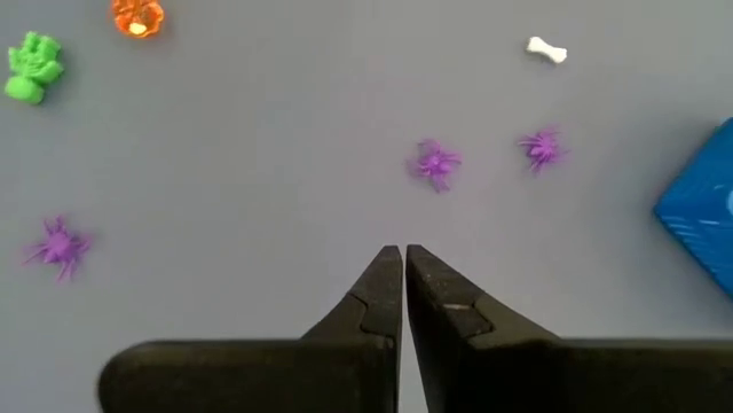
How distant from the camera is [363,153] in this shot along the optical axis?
21.6 cm

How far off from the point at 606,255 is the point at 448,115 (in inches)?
5.39

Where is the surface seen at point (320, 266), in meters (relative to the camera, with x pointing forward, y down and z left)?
(0.208, 0.034, 0.025)

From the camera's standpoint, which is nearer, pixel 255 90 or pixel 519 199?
pixel 255 90

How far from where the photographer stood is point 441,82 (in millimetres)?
226

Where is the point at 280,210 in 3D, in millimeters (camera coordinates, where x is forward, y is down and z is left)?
(206, 2, 47)

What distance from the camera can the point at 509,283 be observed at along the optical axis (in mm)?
226

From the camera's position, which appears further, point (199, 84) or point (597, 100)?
point (597, 100)

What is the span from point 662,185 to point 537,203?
95 mm

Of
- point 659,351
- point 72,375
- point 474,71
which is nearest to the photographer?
point 659,351

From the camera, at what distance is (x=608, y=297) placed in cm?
23.7

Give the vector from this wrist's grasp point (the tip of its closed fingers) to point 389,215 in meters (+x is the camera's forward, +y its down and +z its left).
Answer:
(0.107, -0.013, -0.004)

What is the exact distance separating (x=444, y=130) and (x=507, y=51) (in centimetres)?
6.8

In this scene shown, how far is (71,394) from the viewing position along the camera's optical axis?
184mm

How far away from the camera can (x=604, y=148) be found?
242mm

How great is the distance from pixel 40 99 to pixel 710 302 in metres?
0.42

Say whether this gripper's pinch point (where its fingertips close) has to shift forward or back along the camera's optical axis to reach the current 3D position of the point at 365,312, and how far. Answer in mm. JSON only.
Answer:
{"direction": "back", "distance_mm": 42}

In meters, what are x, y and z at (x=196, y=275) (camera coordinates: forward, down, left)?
(0.197, 0.037, 0.090)

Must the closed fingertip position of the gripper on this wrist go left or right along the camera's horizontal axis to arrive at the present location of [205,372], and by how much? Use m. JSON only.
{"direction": "left", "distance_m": 0.026}

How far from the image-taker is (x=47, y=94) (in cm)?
19.0

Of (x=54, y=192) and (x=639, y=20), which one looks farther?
(x=639, y=20)

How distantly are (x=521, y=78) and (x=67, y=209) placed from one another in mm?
270

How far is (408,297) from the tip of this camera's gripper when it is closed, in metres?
0.01

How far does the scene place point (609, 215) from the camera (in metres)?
0.24

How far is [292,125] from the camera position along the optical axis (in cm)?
21.0

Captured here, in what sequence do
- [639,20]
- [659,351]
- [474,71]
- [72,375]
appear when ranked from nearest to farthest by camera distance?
[659,351] → [72,375] → [474,71] → [639,20]
